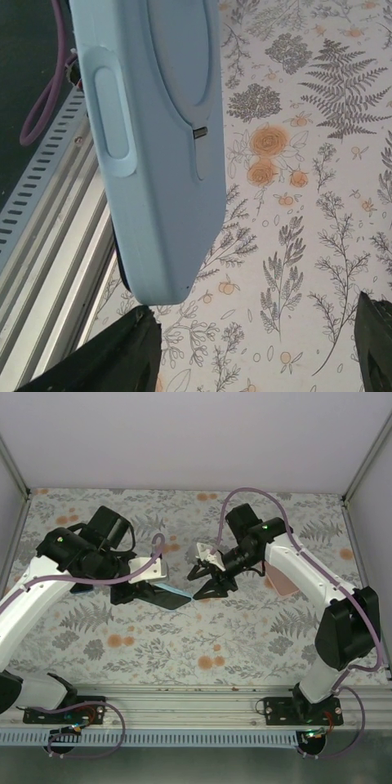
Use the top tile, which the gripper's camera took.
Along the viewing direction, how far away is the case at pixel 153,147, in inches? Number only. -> 3.3
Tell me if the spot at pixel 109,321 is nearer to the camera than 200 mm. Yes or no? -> No
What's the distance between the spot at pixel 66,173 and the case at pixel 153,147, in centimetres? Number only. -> 36.4
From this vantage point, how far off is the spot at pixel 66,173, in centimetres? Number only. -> 42.2
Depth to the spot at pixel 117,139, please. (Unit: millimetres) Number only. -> 81
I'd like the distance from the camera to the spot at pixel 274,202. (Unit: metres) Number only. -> 0.332
